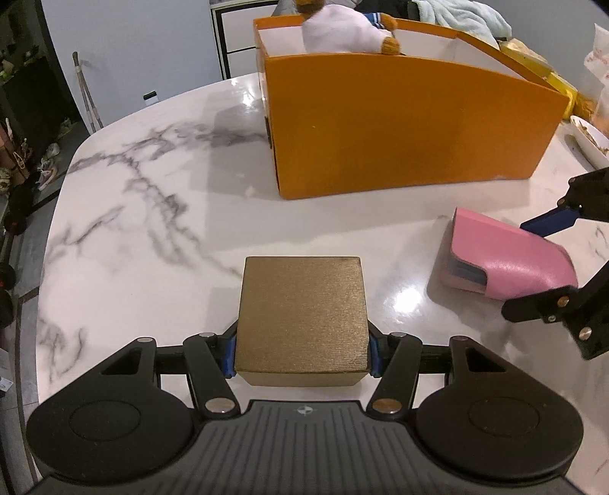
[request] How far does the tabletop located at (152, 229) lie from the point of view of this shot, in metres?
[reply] Roughly 0.195 metres from the viewpoint.
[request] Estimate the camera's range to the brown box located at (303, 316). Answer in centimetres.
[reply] It's roughly 11.6 centimetres from the lens.
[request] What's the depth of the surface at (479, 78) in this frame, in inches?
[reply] Roughly 5.2 inches.
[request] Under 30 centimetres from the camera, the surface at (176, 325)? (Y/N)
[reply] Y
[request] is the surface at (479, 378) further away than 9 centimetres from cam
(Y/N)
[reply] N
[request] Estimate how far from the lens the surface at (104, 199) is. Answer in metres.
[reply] Estimated at 0.220 metres.
